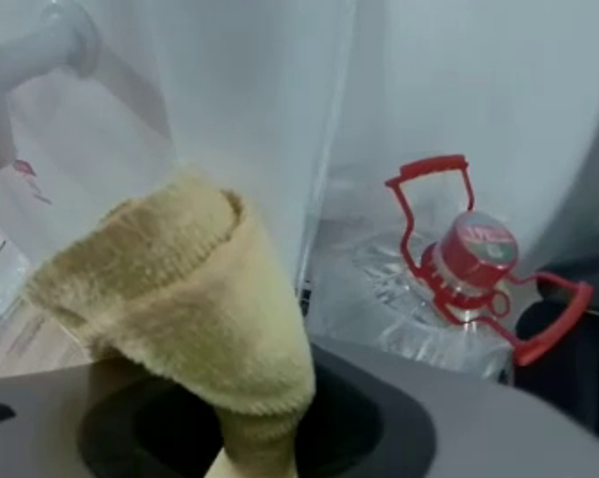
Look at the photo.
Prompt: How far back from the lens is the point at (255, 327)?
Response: 7.1 centimetres

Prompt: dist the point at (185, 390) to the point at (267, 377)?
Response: 2.6 centimetres

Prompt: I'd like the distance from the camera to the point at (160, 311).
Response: 6.1 centimetres

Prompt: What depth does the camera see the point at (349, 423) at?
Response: 7.4 centimetres

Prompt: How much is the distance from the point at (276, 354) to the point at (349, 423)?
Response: 3.1 centimetres

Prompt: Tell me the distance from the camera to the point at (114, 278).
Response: 5.9 centimetres

